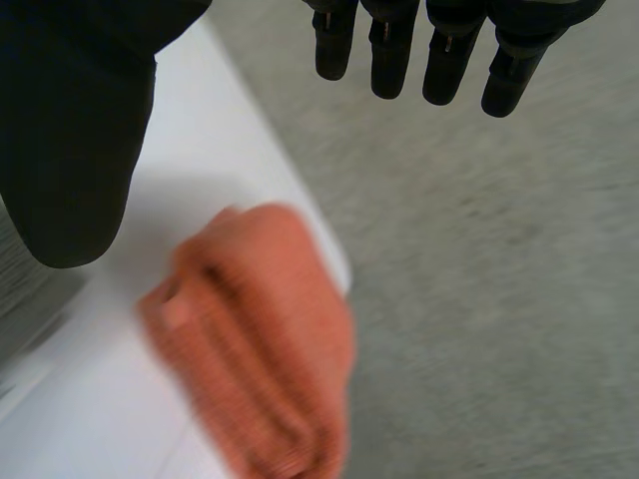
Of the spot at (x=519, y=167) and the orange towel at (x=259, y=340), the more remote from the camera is the spot at (x=519, y=167).
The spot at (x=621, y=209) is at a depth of 21.2 inches.
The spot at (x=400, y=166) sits 22.6 inches from the camera.
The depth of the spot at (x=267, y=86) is 22.2 inches.
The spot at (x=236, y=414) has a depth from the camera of 9.4 inches.
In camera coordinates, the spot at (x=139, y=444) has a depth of 8.3 inches.
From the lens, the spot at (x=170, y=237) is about 11.7 inches away.
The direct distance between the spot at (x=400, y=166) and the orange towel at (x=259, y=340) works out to 16.0 inches.
